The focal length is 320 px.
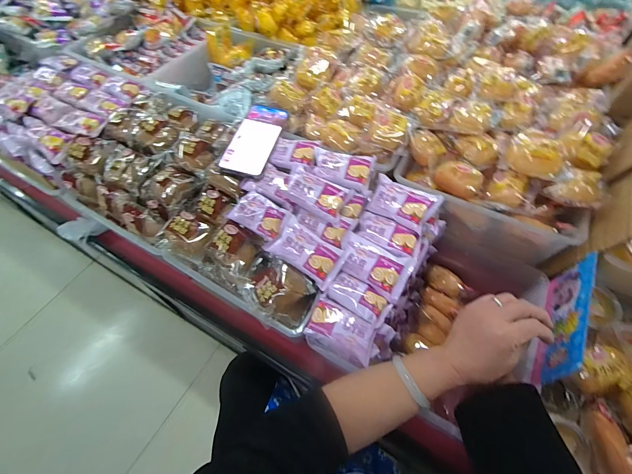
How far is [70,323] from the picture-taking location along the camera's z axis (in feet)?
4.43

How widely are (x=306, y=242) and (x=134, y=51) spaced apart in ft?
2.60

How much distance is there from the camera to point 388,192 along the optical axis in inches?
19.46

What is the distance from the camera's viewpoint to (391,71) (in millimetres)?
638

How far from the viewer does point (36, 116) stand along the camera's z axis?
0.70 m

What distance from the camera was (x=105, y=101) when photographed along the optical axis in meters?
0.69

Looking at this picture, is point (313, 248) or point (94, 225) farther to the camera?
point (94, 225)

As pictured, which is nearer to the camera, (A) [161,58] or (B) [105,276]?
(A) [161,58]

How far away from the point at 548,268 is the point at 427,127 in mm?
307

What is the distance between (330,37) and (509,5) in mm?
454

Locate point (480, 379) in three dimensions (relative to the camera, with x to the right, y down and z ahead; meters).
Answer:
(0.193, 0.167, 0.369)

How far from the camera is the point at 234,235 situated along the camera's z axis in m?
0.50

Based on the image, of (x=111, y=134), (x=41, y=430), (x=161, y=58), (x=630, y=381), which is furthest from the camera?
(x=41, y=430)

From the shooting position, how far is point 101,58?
80.0 centimetres

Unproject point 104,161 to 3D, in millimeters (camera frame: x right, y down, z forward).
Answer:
(-403, -144, 600)

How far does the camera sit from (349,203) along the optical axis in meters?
0.50

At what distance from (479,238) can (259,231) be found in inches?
14.87

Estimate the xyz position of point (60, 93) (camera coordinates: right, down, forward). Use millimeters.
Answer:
(-572, -321, 707)

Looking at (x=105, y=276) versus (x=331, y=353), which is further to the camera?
(x=105, y=276)

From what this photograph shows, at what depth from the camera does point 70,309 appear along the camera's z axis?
1348mm

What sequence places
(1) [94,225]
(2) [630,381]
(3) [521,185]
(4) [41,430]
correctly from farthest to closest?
(4) [41,430], (1) [94,225], (3) [521,185], (2) [630,381]

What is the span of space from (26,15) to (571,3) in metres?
1.49

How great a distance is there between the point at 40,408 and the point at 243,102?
1.52 metres
